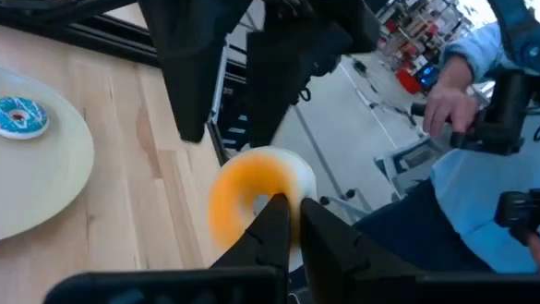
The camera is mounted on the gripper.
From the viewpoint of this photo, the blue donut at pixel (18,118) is 29.8 centimetres away.
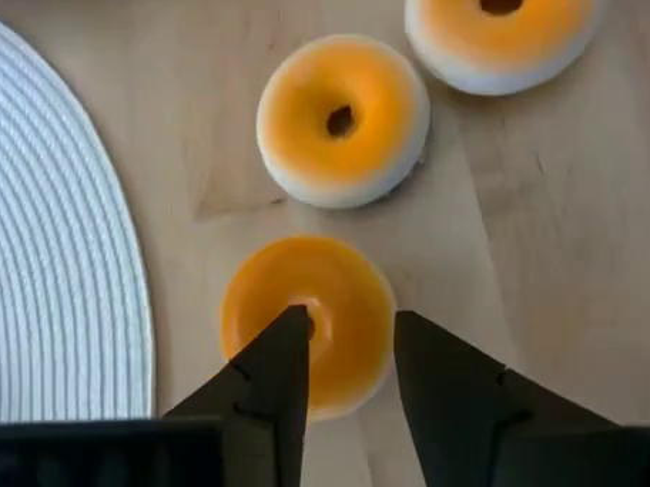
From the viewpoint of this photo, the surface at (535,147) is 13.0 centimetres away.
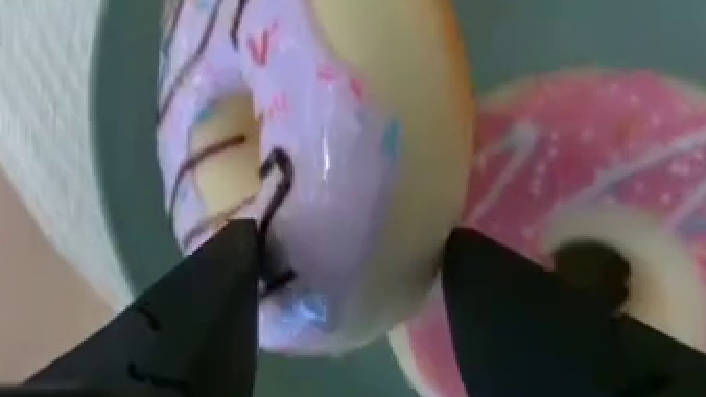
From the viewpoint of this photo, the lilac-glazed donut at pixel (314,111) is 9.9 centimetres away.
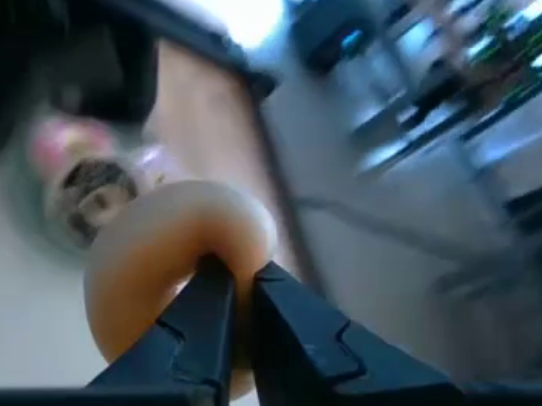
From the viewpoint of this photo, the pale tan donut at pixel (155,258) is 9.9 centimetres away.
